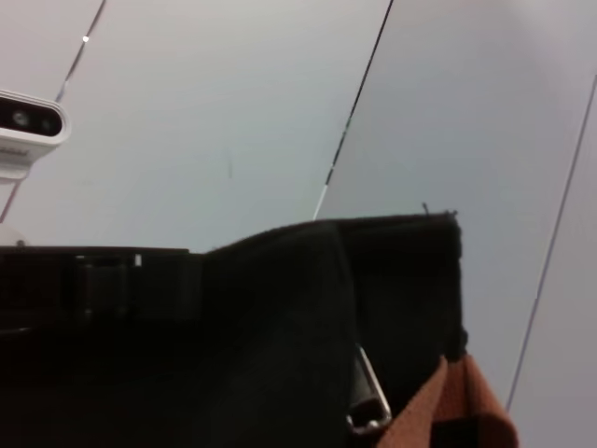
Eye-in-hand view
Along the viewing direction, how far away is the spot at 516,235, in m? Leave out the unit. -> 0.571
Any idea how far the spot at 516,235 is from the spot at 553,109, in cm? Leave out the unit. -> 14.3
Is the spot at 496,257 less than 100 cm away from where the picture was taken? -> yep
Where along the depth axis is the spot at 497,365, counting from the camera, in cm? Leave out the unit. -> 53.7
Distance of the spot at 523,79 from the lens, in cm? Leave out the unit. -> 63.3
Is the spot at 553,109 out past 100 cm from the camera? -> nope
